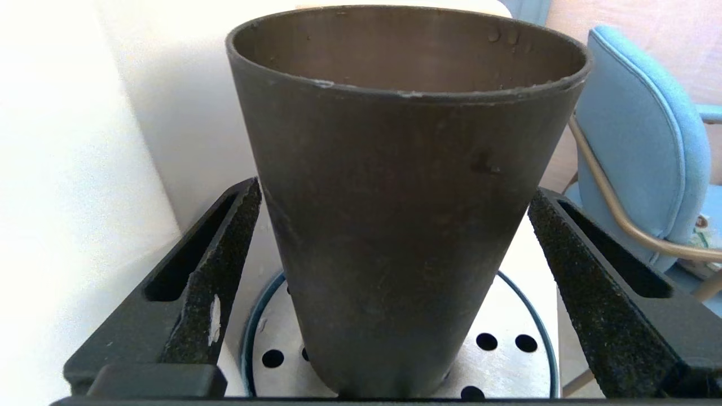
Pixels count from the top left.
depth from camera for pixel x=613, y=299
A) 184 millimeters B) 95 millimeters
B
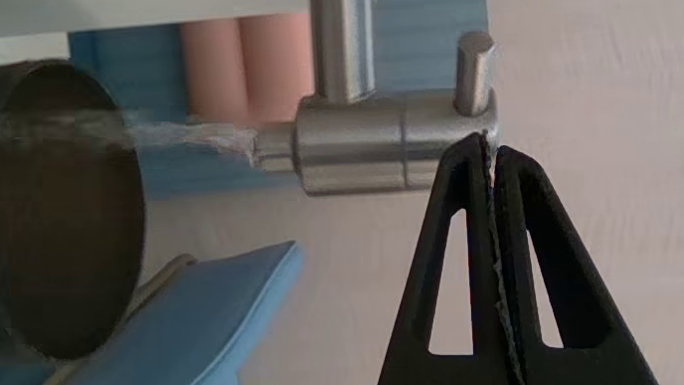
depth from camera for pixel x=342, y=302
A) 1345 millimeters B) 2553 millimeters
A
